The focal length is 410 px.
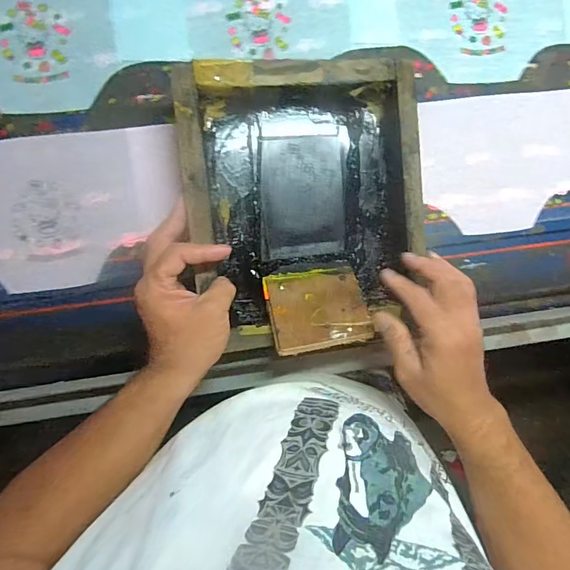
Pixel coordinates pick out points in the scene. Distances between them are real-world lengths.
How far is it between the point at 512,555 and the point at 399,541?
155mm

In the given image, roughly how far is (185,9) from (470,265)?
455mm

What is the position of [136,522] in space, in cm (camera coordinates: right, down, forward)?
(-10.9, 17.8, 31.6)

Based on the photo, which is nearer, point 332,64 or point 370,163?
point 332,64

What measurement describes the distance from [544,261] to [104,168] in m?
0.547

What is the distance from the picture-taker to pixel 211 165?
46.0 cm

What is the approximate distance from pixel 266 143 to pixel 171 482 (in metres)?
0.348

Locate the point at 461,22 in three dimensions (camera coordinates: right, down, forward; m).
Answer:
(0.221, -0.325, 0.507)

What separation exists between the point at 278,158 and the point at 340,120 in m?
0.084

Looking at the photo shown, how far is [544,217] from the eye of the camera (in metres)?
0.504

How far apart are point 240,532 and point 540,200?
19.72 inches

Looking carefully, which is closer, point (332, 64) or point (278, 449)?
point (278, 449)

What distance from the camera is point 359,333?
417 millimetres

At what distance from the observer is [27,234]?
1.625 feet

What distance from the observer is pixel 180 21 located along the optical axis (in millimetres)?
500

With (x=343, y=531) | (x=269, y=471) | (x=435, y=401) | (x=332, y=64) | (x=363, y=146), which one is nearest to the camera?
(x=343, y=531)

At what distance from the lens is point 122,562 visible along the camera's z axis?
0.280 meters

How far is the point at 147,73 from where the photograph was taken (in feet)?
1.647

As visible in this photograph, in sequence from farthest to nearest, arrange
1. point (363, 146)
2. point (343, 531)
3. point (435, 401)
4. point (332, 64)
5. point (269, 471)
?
point (363, 146) > point (332, 64) > point (435, 401) > point (269, 471) > point (343, 531)

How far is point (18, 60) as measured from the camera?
49.9 centimetres

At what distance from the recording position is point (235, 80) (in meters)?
0.422

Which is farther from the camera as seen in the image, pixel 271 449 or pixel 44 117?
pixel 44 117

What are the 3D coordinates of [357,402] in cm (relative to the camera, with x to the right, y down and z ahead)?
(7.6, 12.2, 42.1)
